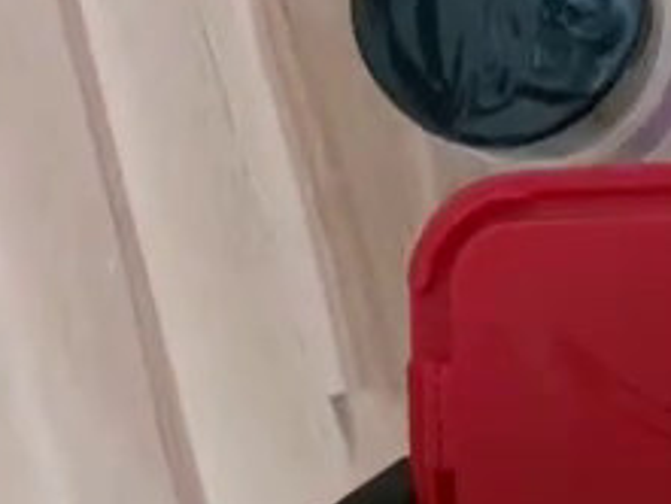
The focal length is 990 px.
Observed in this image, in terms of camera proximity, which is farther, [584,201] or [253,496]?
[253,496]

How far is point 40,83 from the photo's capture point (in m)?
0.31

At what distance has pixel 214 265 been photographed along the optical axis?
29.0 cm

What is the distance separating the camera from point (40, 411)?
31.5 cm

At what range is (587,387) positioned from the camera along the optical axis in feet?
0.27

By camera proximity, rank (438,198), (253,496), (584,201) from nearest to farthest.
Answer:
(584,201) → (438,198) → (253,496)

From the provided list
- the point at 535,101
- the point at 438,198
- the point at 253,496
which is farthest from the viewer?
the point at 253,496

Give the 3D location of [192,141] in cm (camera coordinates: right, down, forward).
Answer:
(-3.7, -3.0, 29.1)

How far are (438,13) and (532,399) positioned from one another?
76 mm

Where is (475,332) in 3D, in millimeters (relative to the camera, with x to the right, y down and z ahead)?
(12, 7, 87)

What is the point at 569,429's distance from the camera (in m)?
0.08

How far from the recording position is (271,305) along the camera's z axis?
0.28m

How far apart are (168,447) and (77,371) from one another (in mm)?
35

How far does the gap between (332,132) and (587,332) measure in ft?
0.65

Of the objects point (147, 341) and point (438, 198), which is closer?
point (438, 198)

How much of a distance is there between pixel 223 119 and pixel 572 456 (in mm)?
217

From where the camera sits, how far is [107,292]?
0.996 ft

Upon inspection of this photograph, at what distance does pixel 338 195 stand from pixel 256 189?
2.4 centimetres

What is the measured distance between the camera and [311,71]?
0.906 feet

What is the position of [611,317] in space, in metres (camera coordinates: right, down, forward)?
(0.024, 0.006, 0.083)

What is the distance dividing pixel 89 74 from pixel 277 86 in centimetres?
5.6

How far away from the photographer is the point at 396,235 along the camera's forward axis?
10.58 inches

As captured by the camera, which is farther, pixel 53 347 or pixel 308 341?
pixel 53 347
